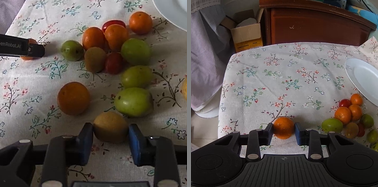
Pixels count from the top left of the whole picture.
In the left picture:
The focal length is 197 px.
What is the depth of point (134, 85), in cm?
18.9
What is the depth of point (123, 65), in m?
0.219
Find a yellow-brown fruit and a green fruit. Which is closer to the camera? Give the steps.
Yellow-brown fruit: pixel (110, 126), depth ≈ 13.7 cm
Green fruit: pixel (133, 101), depth ≈ 16.8 cm
Comparison: 13.7 < 16.8
Answer: yellow-brown fruit
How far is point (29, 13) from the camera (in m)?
0.378
